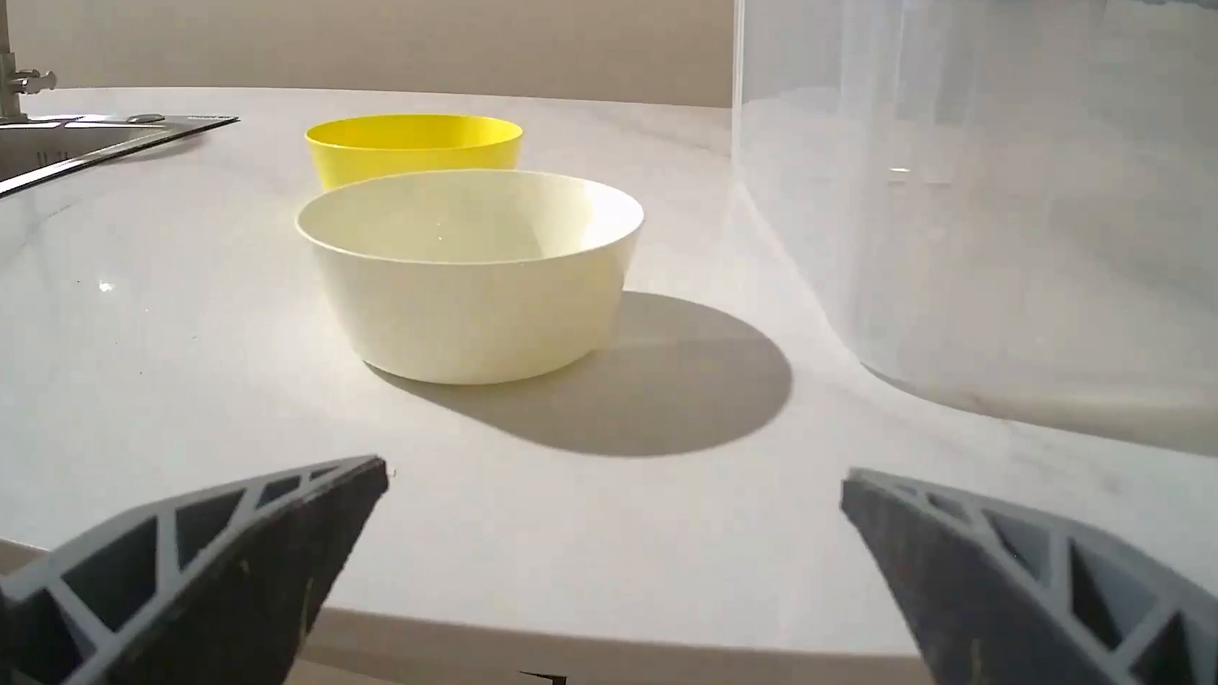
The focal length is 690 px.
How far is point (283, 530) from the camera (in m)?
0.08
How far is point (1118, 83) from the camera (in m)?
0.18
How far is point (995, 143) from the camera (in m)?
0.19
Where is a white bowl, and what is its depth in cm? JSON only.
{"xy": [464, 277], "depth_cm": 19.2}
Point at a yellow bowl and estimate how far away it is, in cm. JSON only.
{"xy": [350, 149], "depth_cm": 33.0}
